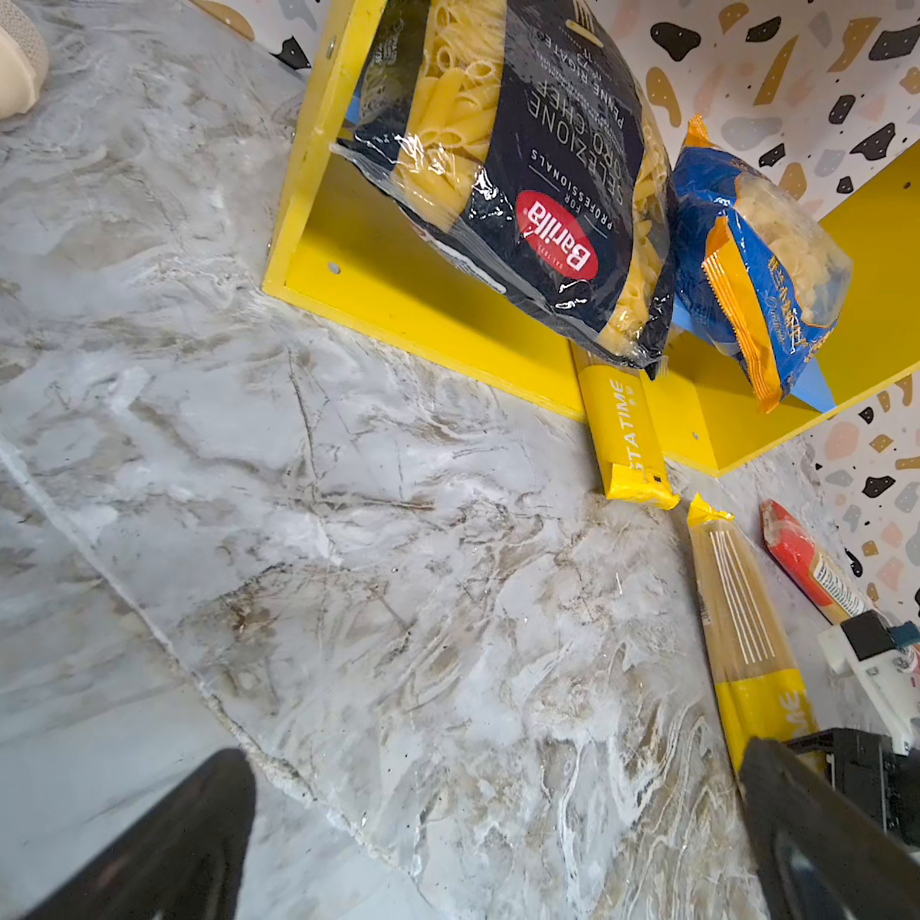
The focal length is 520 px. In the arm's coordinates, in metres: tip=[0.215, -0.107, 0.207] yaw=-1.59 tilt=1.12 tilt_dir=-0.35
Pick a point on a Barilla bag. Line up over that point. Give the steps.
Barilla bag: pixel (507, 142)
Going straight down, the gripper lands at: (246, 812)
Offset right in the image: about 0.017 m
Offset up in the image: about 0.252 m
Image right, in the arm's axes = (cos(yaw), sin(yaw)) = (cos(-1.59), sin(-1.59)) = (-0.019, -1.000)
Image up, in the arm's axes = (-sin(yaw), cos(yaw)) = (1.000, -0.019)
Move = offset right * image right + offset up * image up = 0.017 * (-0.019, -1.000) + 0.252 * (1.000, -0.019) = (0.252, -0.022) m
New position = tip + move = (0.215, -0.107) + (0.252, -0.022) = (0.467, -0.129) m
Distance to move = sqrt(0.252^2 + (-0.022)^2) = 0.253 m
Lined up before the move (within 0.02 m)? 0.253 >= 0.02, so no
